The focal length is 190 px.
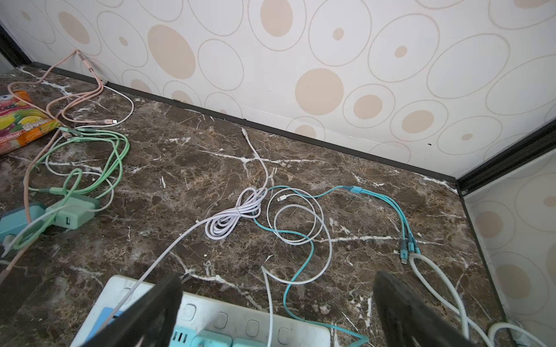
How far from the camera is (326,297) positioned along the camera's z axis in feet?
0.998

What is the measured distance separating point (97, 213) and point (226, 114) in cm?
32.8

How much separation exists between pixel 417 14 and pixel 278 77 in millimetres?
247

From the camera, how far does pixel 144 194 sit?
35.1 centimetres

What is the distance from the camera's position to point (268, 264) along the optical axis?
319mm

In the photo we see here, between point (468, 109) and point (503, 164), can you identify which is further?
point (503, 164)

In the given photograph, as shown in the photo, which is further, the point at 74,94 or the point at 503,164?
the point at 74,94

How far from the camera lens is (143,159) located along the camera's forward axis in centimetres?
38.7

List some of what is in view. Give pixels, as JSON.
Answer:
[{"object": "orange candy bag", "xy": [21, 126]}]

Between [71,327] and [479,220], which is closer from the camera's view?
[71,327]

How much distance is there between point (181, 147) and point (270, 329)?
0.351 m

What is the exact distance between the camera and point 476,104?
0.367 metres

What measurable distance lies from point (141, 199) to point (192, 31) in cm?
31.8

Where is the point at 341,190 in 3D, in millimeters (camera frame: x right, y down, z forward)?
(135, 37, 415)

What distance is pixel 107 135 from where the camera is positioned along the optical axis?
40.6 centimetres

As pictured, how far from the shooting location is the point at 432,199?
43.4cm

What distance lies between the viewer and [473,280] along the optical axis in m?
0.350

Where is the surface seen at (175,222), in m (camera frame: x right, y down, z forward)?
(-0.176, 0.082, 0.333)
